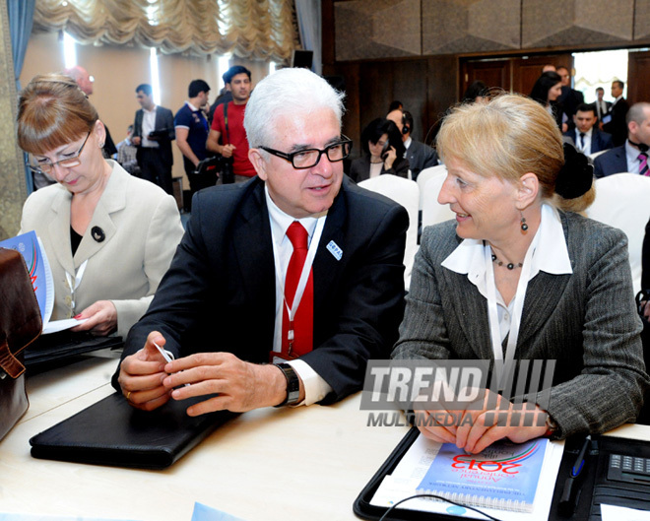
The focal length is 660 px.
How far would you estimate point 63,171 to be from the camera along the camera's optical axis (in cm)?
208

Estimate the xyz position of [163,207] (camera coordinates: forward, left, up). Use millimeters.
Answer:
(2160, 527, 174)

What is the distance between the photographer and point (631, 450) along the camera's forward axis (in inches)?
44.3

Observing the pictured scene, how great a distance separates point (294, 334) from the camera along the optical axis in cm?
175

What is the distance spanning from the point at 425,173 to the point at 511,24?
6610mm

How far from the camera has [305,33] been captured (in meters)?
11.0

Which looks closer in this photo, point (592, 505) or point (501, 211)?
point (592, 505)

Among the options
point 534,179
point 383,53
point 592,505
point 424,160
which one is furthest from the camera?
point 383,53

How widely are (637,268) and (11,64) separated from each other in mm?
5419

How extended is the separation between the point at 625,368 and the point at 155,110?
737 cm

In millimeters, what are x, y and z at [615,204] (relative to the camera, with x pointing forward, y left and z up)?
(2920, -1283, 248)

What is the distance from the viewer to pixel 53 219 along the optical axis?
220 cm

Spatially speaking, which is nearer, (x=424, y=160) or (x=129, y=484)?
(x=129, y=484)

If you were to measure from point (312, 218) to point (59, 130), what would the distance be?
859 mm

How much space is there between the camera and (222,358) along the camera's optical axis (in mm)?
1287

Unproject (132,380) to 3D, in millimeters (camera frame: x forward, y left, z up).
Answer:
(1320, 385, -240)

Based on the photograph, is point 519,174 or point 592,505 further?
point 519,174

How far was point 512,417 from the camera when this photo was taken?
46.0 inches

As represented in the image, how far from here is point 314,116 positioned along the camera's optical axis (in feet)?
5.50

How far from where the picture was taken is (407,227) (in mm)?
1808

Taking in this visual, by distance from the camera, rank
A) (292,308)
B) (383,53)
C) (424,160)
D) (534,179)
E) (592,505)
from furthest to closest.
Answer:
(383,53) > (424,160) > (292,308) > (534,179) > (592,505)

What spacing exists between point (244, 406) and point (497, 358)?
2.05ft

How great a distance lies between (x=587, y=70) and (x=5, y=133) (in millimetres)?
7966
